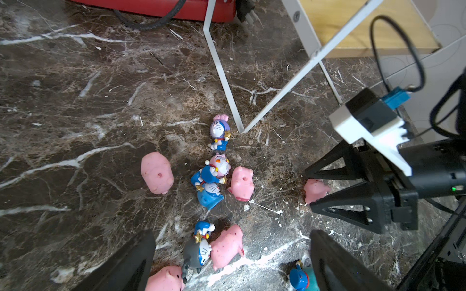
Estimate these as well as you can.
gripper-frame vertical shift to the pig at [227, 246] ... 9 centimetres down
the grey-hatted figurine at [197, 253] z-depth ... 17 centimetres
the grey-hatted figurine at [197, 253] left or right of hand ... Left
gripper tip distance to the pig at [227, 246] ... 11 centimetres
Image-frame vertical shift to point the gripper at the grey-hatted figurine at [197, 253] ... Down
